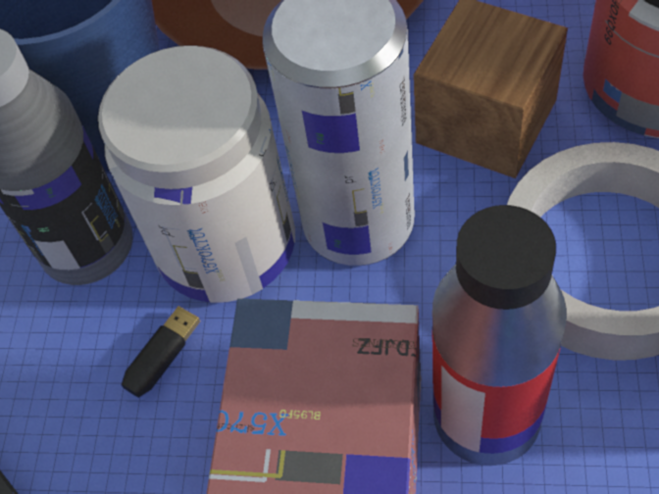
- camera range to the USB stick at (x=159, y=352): 43 cm
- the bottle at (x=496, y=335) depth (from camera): 31 cm
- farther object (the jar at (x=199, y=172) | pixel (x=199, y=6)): pixel (x=199, y=6)
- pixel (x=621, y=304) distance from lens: 44 cm
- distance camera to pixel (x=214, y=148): 37 cm
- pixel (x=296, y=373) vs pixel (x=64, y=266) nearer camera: pixel (x=296, y=373)
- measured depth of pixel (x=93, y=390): 44 cm
